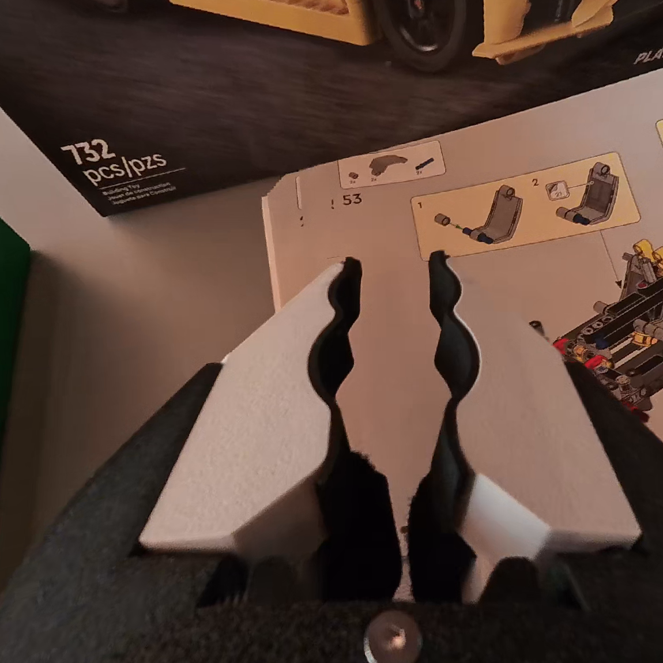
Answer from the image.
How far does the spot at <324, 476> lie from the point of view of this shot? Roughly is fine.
7 cm
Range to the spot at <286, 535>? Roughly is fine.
7 cm
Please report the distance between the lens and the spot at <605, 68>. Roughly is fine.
21 cm
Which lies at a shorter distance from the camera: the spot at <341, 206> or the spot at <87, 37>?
the spot at <87, 37>
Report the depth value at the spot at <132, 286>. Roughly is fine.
23 cm
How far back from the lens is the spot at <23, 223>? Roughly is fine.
26 cm
